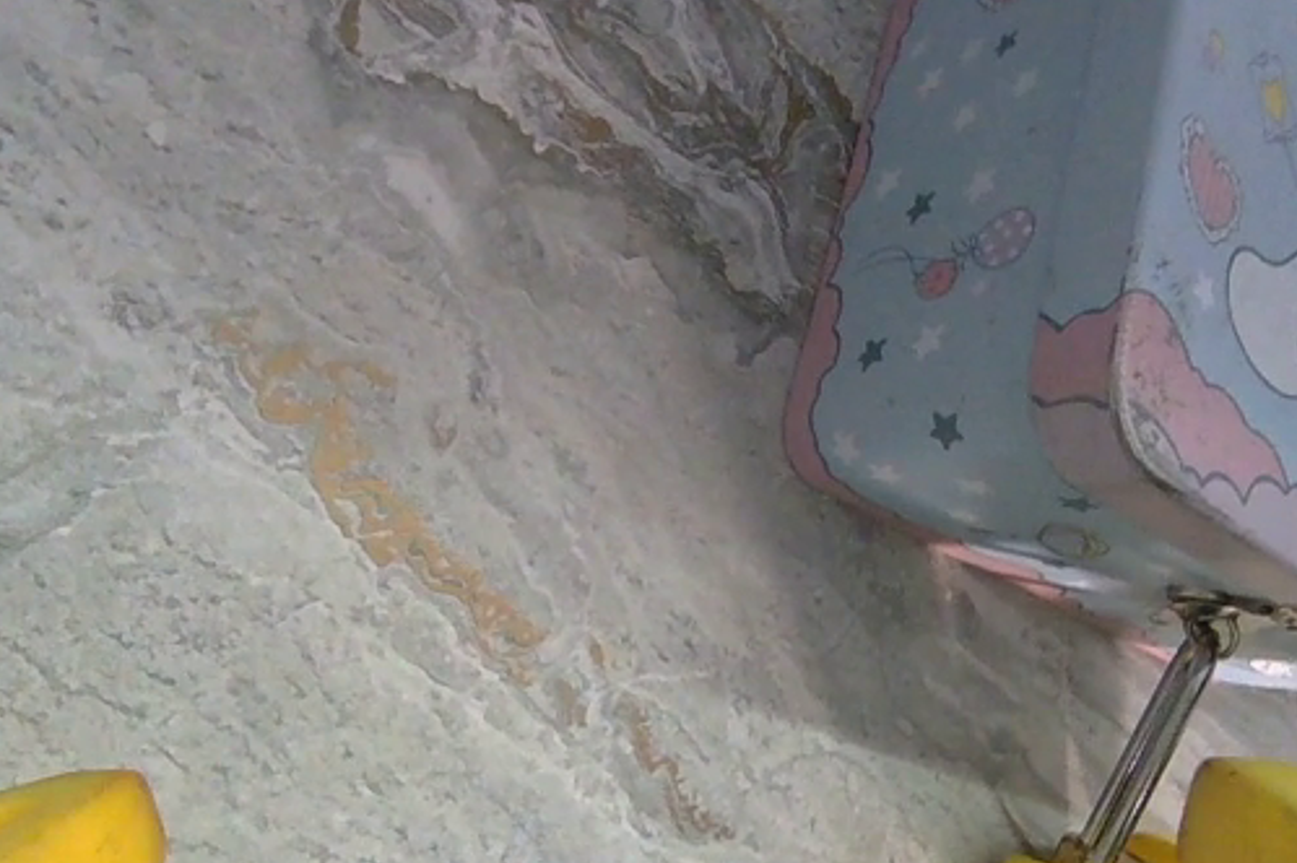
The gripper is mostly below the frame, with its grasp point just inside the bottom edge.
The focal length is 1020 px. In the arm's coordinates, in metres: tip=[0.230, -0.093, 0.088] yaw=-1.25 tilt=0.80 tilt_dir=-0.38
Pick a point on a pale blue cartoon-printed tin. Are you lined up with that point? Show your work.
Pale blue cartoon-printed tin: at (1137, 347)
Going straight down, the gripper lands at: (386, 725)
Gap right in the picture ≈ 0.078 m
Gap up in the picture ≈ 0.054 m
Picture right, in the arm's axes = (cos(yaw), sin(yaw)) = (cos(-1.25), sin(-1.25)) = (0.315, -0.949)
Picture up, in the arm's axes = (-sin(yaw), cos(yaw)) = (0.949, 0.315)
Move = gap right × picture right + gap up × picture up = 0.078 × (0.315, -0.949) + 0.054 × (0.949, 0.315) = (0.076, -0.057) m
New position = tip + move = (0.230, -0.093) + (0.076, -0.057) = (0.306, -0.150) m
Distance to move = √(0.076² + (-0.057)²) = 0.095 m
Lined up (within 0.02 m)? 0.095 ≥ 0.02, so no
